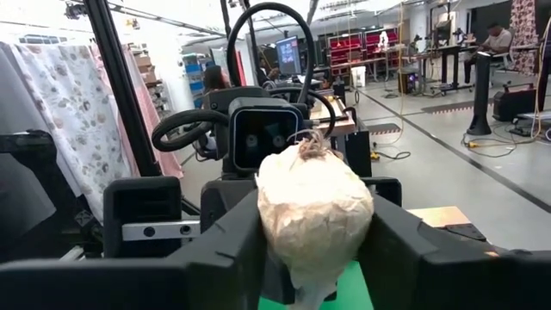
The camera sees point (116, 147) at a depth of 2.86 m.
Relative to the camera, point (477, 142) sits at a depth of 3.10 m.
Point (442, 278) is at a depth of 0.05 m.
